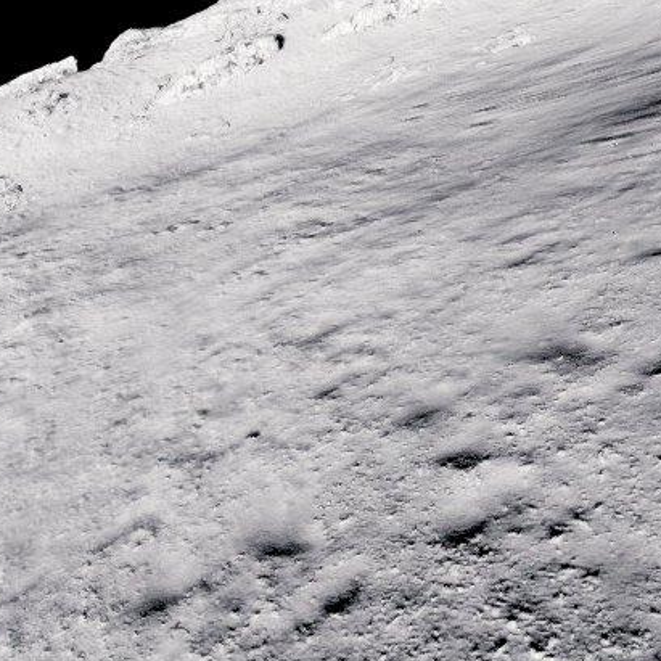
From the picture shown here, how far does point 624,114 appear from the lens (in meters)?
14.5

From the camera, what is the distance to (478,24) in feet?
131

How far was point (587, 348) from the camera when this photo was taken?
6299 mm

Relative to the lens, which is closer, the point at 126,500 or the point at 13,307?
the point at 126,500

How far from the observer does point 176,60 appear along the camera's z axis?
55.9 metres

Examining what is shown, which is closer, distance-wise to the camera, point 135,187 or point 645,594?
point 645,594

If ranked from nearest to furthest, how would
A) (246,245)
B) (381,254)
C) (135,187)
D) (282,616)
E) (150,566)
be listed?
1. (282,616)
2. (150,566)
3. (381,254)
4. (246,245)
5. (135,187)

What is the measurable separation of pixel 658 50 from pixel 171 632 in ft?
89.6

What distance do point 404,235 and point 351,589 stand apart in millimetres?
9741

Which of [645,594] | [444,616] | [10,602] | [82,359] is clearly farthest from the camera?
[82,359]

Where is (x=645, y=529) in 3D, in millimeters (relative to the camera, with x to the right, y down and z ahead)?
(2604, 1648, 3970)

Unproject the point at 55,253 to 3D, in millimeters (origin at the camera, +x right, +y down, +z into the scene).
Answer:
(-14069, -3840, 27892)

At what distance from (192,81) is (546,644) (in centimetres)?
5388

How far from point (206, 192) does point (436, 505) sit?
86.4ft

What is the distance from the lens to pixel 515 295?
8.30 metres

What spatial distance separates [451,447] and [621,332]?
2623 mm

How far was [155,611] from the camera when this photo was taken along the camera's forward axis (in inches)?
241

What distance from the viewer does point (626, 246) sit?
25.9 ft

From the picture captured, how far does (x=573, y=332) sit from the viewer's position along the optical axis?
6730mm

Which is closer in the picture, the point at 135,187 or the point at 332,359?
the point at 332,359

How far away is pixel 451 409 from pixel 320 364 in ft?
11.4

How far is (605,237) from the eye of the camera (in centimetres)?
847

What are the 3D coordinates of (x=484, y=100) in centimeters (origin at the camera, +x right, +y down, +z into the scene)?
(765, -1116, 2574)
